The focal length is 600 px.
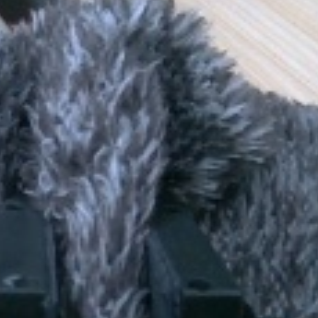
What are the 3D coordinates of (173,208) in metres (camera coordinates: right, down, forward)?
(0.002, 0.007, 0.091)

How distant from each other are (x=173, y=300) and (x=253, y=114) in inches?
1.41

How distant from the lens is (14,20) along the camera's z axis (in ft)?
0.57

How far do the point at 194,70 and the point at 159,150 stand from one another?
14mm

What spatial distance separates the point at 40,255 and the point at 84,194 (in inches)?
0.45

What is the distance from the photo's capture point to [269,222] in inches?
3.88

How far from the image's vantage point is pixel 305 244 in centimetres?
9.9

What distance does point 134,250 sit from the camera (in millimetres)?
81

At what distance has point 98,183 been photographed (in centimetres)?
8.2

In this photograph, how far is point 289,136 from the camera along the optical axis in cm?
10.4

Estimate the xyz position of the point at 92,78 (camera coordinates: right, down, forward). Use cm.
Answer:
(-0.9, -1.1, 8.4)

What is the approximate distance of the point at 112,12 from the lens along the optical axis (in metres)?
0.09

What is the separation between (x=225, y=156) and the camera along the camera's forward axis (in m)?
0.10

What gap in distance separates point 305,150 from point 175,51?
0.03 meters

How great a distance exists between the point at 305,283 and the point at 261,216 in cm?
1.2

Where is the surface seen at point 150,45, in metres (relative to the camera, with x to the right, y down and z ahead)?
(-0.002, -0.016, 0.087)

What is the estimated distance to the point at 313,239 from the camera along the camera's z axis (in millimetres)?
100
